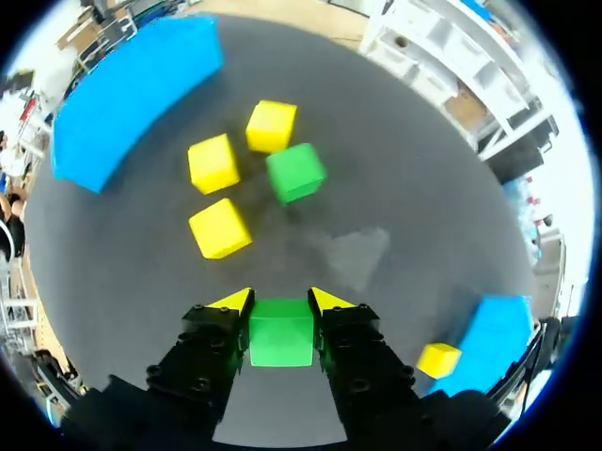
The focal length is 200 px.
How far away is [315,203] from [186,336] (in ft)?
0.410

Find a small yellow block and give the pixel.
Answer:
(439, 359)

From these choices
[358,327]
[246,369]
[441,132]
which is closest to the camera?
[358,327]

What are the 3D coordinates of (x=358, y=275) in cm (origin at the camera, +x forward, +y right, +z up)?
(14.5, 5.5, -4.4)

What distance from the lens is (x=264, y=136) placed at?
14.0cm

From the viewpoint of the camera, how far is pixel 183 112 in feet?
0.548

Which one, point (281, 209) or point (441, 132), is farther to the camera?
point (441, 132)

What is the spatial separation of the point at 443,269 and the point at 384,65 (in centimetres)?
26.8

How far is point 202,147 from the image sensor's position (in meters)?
0.128

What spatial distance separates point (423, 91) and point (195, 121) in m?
0.293

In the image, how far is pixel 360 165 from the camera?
16.0 centimetres

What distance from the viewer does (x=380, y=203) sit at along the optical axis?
15.5cm

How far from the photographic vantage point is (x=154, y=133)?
162 millimetres

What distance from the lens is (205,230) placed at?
0.391 feet

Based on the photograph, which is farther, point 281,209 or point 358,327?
point 281,209

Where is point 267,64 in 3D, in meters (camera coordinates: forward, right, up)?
(0.181, -0.025, 0.183)

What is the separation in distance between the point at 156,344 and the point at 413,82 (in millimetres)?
433

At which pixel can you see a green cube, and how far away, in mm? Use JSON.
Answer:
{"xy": [280, 333], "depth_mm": 85}

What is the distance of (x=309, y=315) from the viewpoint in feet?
0.289
